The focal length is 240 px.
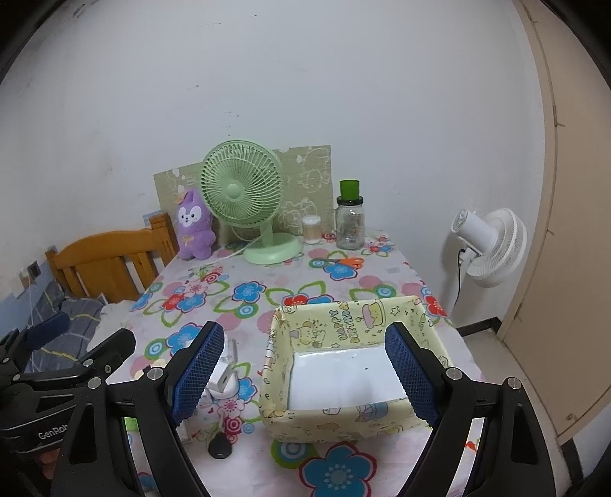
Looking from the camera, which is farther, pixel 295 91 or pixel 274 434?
pixel 295 91

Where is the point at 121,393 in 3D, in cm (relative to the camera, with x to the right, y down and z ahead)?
(-6.5, 4.7, 5.5)

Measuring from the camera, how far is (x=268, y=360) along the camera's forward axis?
9.11 inches

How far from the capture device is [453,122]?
59.2 centimetres

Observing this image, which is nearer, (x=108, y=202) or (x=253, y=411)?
(x=253, y=411)

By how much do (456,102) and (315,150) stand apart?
558 millimetres

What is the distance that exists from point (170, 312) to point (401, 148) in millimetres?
806

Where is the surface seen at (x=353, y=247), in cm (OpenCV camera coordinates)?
(13.7, -4.1, 64.3)

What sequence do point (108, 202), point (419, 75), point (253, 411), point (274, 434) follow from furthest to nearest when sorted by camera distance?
point (108, 202) > point (419, 75) > point (253, 411) > point (274, 434)

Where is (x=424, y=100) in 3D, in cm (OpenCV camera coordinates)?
(39.6, -53.1, 56.3)

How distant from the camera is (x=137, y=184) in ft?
2.168

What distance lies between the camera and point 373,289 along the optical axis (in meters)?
0.484

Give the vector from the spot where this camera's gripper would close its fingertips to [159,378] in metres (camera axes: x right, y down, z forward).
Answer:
(-0.053, 0.005, -0.065)

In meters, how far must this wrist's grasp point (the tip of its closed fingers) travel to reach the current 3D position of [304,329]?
0.195

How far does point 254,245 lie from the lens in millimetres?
688

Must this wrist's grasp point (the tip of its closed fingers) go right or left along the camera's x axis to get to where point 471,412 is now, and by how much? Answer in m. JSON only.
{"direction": "right", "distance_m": 0.051}

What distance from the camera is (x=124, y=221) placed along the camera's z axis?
71.8cm

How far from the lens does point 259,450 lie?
0.214 metres

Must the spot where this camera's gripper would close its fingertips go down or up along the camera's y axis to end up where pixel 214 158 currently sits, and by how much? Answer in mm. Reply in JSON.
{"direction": "up", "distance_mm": 271}

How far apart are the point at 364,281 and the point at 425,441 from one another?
36.4 centimetres

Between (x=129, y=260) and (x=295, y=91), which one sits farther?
(x=129, y=260)

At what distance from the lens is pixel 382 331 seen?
317 mm

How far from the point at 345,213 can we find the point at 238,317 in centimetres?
37.5

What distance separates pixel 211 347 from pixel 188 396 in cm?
3.0

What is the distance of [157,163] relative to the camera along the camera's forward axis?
0.637 meters

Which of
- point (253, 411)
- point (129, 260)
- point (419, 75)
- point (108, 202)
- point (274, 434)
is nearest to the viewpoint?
point (274, 434)

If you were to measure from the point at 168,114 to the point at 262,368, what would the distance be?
2.561ft
